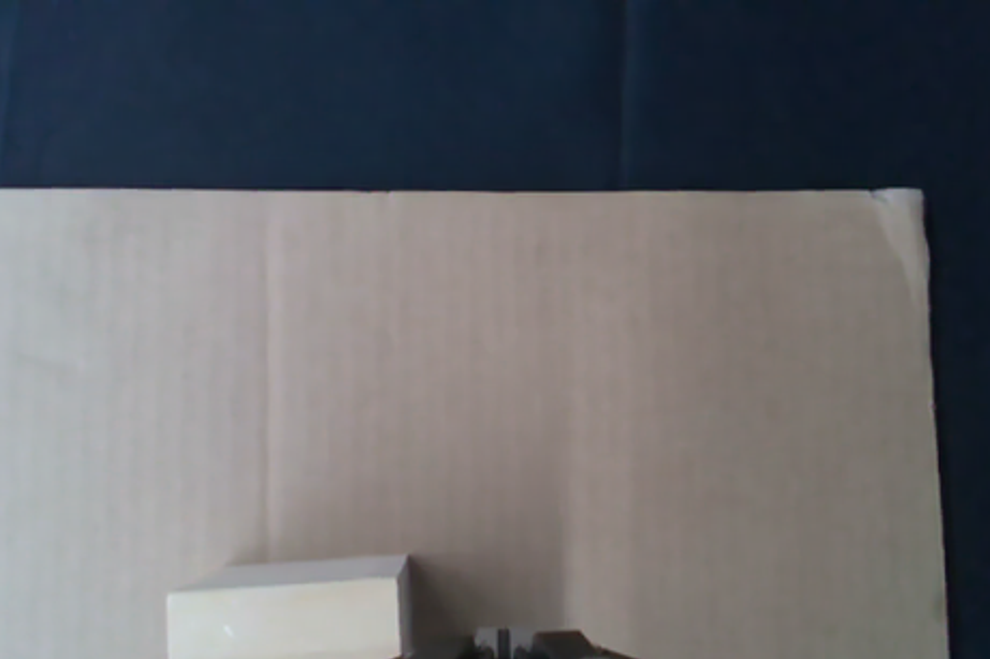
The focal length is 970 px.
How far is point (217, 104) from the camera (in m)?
0.330
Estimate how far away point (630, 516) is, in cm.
32.5
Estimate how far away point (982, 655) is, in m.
0.333
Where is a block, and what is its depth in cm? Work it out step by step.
Location: (280, 625)
Endpoints: (168, 643), (408, 626)
Apparent size = sqrt((408 - 168)^2 + (643 - 626)^2) = 241 px
Actual size ≈ 6.2 cm
Distance from the camera = focal length * actual size / apparent size = 970 * 6.2 / 241 = 25.0 cm
